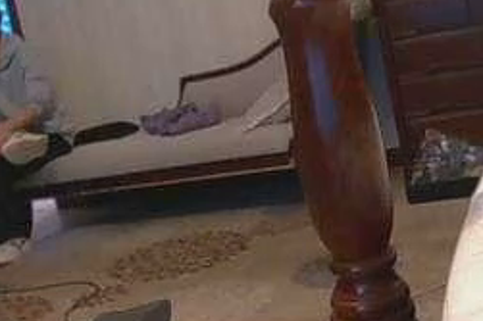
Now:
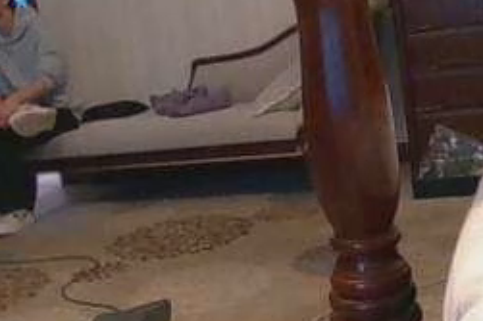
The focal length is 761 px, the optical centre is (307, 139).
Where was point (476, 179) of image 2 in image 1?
[469, 184]
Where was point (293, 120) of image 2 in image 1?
[283, 133]
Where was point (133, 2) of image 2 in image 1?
[118, 24]
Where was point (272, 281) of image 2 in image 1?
[273, 296]
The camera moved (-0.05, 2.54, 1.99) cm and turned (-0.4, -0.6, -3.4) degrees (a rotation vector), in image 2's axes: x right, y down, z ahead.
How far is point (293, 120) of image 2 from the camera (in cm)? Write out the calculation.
Same point in image 1: (283, 133)
Lens distortion: small
Without the rotation = (283, 133) rotated by (0.4, 0.6, 3.4) degrees = (292, 127)
Parallax in y = 127 − 120 = 7 px, too small to triangulate
Depth by eye ≈ 316.2 cm
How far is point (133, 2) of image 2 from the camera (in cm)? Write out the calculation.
Same point in image 1: (118, 24)
Lens distortion: small
Without the rotation = (118, 24) rotated by (0.4, 0.6, 3.4) degrees = (134, 8)
Parallax in y = 8 − 2 = 6 px, too small to triangulate
Depth by eye ≈ 400.4 cm
